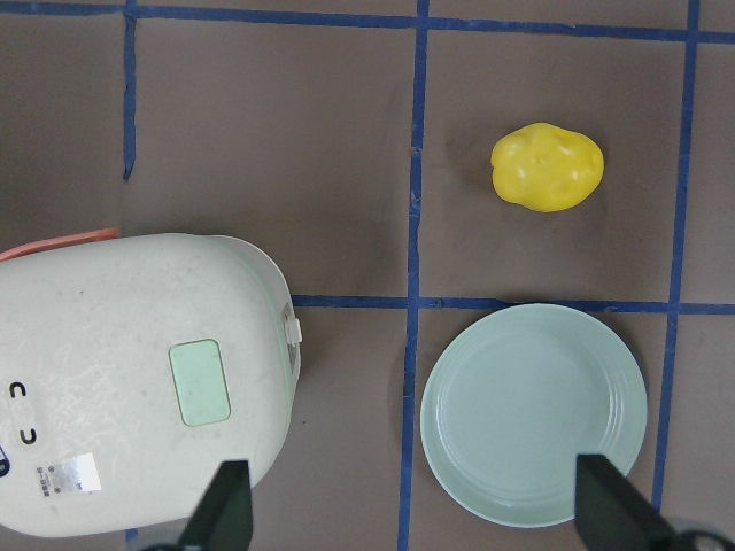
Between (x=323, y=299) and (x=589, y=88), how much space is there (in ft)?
0.955

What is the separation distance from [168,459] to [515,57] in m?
0.399

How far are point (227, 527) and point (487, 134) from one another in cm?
39.7

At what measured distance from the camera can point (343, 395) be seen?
18.47 inches

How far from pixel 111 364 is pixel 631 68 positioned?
45.6 centimetres

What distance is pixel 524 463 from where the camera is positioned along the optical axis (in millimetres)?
474

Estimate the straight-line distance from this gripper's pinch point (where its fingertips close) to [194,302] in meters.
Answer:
0.161

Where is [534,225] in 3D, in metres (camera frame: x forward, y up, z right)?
(0.462, 0.040, 0.139)

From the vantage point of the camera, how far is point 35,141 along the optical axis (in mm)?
441

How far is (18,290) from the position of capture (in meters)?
0.271

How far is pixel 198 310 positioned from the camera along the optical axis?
0.275m

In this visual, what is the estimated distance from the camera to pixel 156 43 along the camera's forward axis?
1.433 feet

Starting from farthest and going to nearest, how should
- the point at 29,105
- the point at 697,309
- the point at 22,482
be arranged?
the point at 697,309 > the point at 29,105 > the point at 22,482

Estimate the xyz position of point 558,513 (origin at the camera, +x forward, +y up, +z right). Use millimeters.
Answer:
(471, -215, 164)

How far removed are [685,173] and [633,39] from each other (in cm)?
12.4

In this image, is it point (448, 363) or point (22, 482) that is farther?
point (448, 363)

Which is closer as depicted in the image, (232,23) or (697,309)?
(232,23)

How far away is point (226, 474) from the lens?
0.136m

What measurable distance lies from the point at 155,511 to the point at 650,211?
1.450 feet

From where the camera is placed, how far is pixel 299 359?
43.0cm

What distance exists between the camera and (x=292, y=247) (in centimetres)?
45.5

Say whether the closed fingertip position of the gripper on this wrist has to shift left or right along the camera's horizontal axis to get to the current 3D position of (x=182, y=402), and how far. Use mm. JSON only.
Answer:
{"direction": "left", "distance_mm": 111}

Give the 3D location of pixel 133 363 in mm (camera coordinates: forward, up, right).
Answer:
(273, -47, -124)

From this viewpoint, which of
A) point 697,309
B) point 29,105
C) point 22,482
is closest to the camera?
point 22,482

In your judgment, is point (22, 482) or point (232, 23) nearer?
point (22, 482)

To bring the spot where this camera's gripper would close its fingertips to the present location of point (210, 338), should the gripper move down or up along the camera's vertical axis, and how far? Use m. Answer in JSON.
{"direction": "up", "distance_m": 0.026}

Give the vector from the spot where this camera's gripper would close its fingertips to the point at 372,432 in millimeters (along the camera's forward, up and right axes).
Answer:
(314, -83, -12)
